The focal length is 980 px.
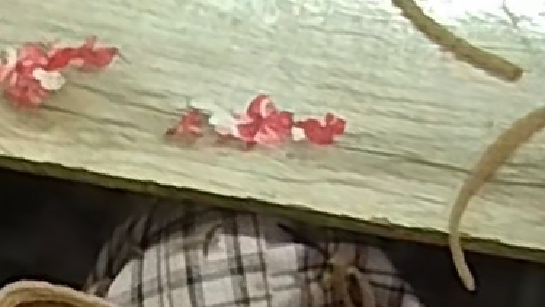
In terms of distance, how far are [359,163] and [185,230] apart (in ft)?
0.242

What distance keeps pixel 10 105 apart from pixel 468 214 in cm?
18.2

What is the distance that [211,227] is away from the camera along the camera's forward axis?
1.255ft

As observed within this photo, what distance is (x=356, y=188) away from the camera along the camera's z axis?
1.220 feet

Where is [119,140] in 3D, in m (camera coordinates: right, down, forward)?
(-0.059, -0.005, 0.381)

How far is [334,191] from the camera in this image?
371 mm

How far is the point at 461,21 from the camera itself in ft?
1.305

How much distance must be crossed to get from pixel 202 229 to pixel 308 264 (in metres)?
0.044

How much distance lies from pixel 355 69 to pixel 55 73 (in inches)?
4.69

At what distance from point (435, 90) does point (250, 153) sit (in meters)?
0.078

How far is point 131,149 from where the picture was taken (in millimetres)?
380

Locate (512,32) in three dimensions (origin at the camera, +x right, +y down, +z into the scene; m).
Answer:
(0.097, -0.049, 0.396)

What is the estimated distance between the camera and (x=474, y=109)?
15.17 inches

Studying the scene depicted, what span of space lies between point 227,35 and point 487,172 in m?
0.118

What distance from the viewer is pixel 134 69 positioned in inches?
15.50

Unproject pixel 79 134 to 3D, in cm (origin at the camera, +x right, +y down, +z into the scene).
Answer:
(-7.5, -0.7, 38.3)

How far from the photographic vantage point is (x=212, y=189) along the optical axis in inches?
14.79

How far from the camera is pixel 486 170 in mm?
374
